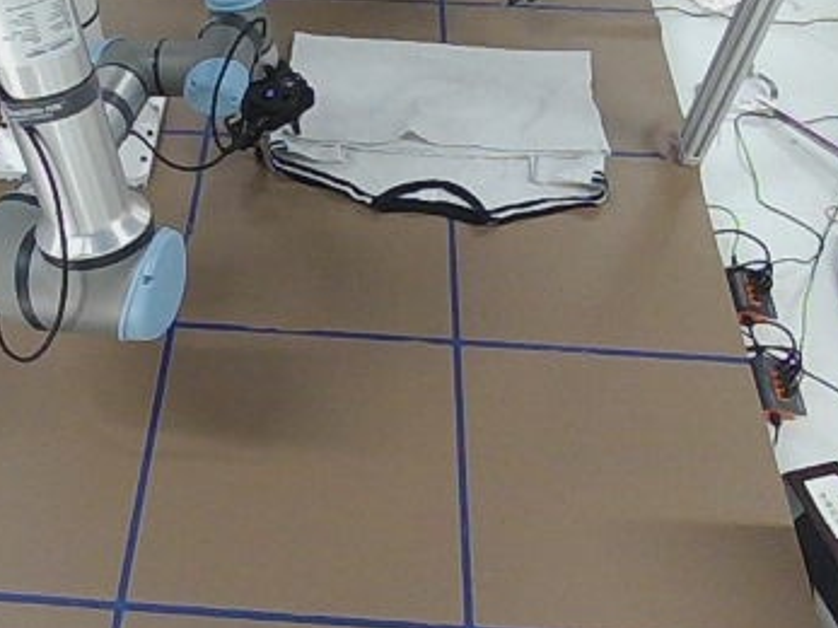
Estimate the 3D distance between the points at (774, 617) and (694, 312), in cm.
43.8
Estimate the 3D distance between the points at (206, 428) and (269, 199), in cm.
42.4
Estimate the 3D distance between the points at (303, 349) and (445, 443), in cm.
23.4
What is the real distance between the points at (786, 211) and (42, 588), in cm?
134.0
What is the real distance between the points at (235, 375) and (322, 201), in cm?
35.1
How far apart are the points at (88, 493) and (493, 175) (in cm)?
80.2
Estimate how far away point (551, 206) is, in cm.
138.2
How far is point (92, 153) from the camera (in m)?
0.798
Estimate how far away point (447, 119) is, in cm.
149.8
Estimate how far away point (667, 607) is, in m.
1.024
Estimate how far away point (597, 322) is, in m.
1.261
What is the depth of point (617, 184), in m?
1.412
